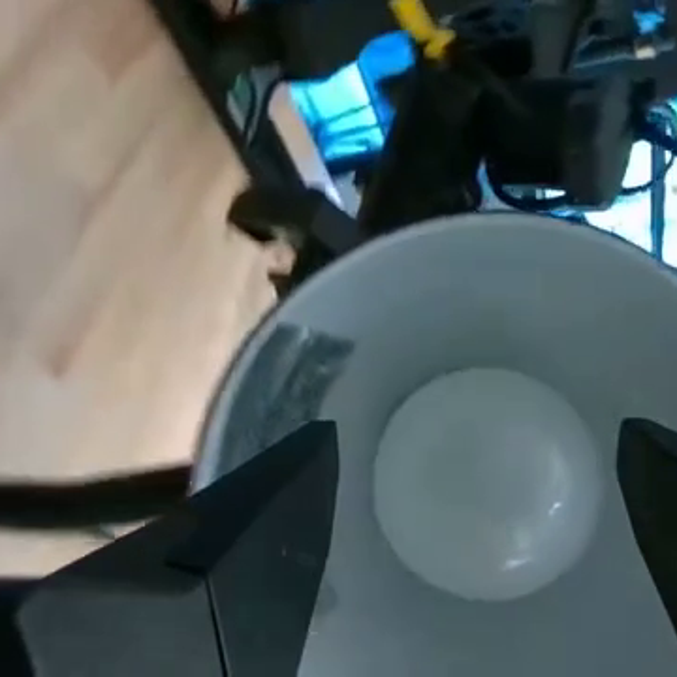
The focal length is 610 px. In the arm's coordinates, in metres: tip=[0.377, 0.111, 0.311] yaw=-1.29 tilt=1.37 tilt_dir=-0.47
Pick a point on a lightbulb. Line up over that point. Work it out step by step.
Lightbulb: at (459, 529)
Where the gripper would land: left of the image
Offset right in the image ≈ 0.065 m
Offset up in the image ≈ -0.005 m
Image right, in the arm's axes = (cos(yaw), sin(yaw)) = (cos(-1.29), sin(-1.29)) = (0.277, -0.961)
Image up, in the arm's axes = (-sin(yaw), cos(yaw)) = (0.961, 0.277)
Move = offset right × image right + offset up × image up = 0.065 × (0.277, -0.961) + (-0.005) × (0.961, 0.277) = (0.013, -0.064) m
New position = tip + move = (0.377, 0.111) + (0.013, -0.064) = (0.390, 0.047) m
Length of the move = √(0.013² + (-0.064)²) = 0.065 m
Already lined up (within 0.02 m)? 0.065 ≥ 0.02, so no
